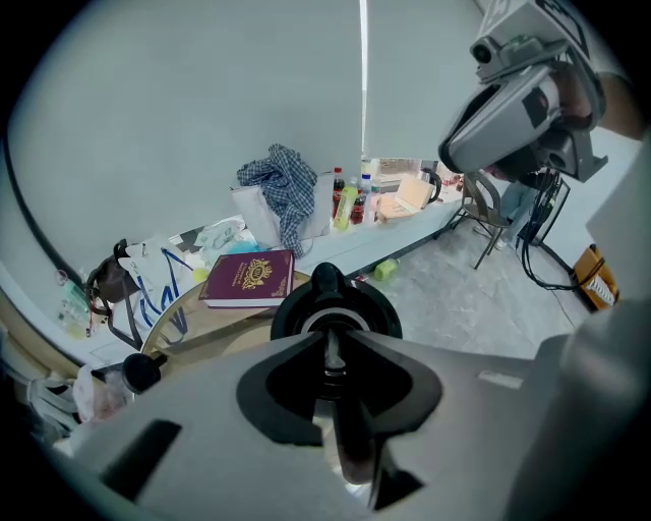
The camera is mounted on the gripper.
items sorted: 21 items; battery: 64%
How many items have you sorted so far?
21 items
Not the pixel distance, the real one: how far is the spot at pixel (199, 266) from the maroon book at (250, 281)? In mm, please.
362
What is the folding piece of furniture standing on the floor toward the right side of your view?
It is a chair with a metal frame.
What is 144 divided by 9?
16
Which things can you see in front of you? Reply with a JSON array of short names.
["hardcover book", "crumpled cloth", "bottles", "bags", "chair", "black cables", "round table"]
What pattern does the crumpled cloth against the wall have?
A checked pattern
